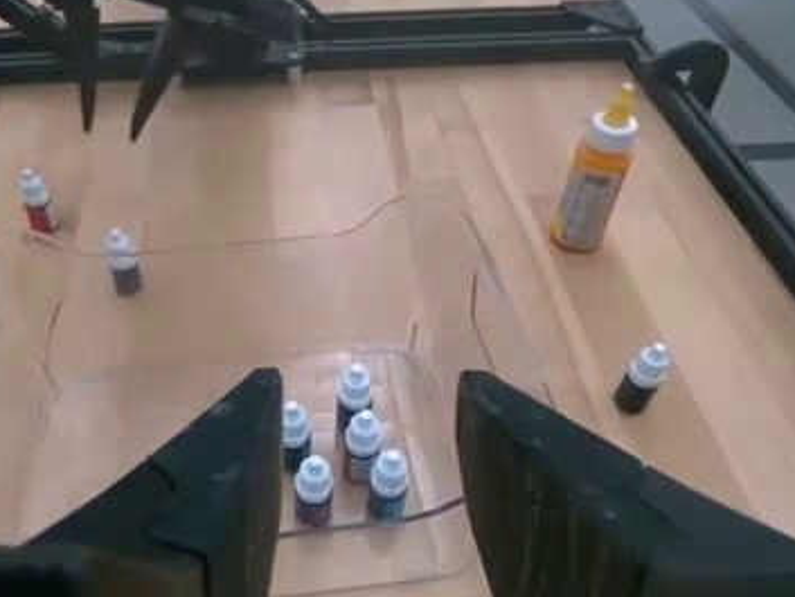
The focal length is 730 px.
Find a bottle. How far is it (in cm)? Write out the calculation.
Location: (604, 152)
Edges: (568, 249), (632, 83)
Size in the image = sqrt((632 - 568)^2 + (249 - 83)^2) = 178 px
True size ≈ 11.6 cm
Distance from the camera = focal length * true size / size in the image = 730 * 11.6 / 178 = 47.6 cm
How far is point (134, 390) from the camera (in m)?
0.431
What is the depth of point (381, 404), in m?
0.423
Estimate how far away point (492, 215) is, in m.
0.539
